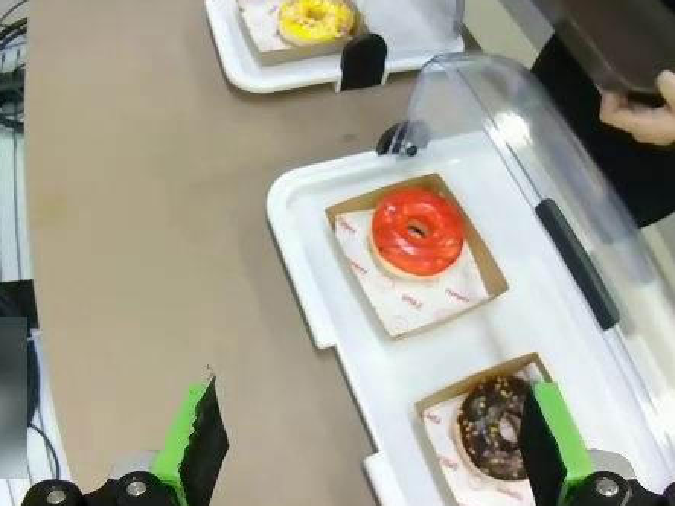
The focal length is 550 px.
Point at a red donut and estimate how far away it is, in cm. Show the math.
Position in the image: (418, 229)
Edge pixels: (372, 233), (463, 233)
Size in the image = 463 - 372 = 91 px
Physical size ≈ 8.6 cm
Depth = focal length · physical size / size in the image = 550 · 8.6 / 91 = 52.0 cm
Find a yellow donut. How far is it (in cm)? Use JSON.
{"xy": [310, 17], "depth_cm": 64.8}
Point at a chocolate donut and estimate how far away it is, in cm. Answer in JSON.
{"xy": [489, 413], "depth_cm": 43.7}
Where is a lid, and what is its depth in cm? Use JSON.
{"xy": [473, 96], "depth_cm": 41.1}
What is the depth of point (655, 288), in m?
0.361
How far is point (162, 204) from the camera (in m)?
0.528
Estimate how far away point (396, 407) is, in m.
0.458
